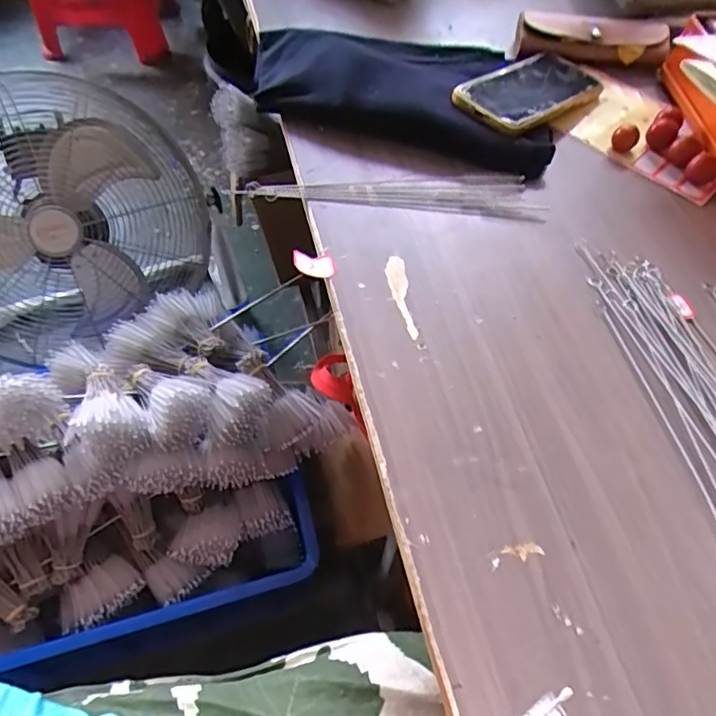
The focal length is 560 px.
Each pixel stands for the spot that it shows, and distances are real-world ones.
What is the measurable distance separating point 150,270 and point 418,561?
41.55 inches

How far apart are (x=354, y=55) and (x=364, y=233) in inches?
6.79

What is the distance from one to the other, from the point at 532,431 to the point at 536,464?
0.024 metres

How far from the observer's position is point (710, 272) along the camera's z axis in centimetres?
45.4

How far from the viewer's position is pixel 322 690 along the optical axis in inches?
14.64

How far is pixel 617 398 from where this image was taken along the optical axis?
39.8 cm

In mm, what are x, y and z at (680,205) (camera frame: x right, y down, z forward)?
(284, -135, 497)

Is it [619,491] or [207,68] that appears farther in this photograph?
[207,68]

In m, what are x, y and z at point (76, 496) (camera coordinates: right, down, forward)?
(-0.345, 0.170, 0.691)

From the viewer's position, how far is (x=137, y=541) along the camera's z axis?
76.6 centimetres

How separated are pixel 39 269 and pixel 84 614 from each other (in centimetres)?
62.8

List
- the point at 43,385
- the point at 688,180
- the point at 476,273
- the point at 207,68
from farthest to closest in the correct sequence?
the point at 207,68
the point at 43,385
the point at 688,180
the point at 476,273

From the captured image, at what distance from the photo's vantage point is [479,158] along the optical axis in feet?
1.623

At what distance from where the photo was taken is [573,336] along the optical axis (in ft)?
1.398

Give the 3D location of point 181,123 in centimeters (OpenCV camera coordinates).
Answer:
(-50.7, -67.3, 161.9)

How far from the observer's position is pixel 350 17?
62.8 centimetres

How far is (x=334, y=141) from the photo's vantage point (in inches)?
20.17

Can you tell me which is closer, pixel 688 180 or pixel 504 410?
pixel 504 410

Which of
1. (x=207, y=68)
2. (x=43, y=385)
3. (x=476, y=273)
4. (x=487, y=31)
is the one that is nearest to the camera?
(x=476, y=273)

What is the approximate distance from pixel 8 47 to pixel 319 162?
2.259 m

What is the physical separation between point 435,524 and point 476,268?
0.215m

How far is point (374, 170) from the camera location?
1.647 ft

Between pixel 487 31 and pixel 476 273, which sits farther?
pixel 487 31
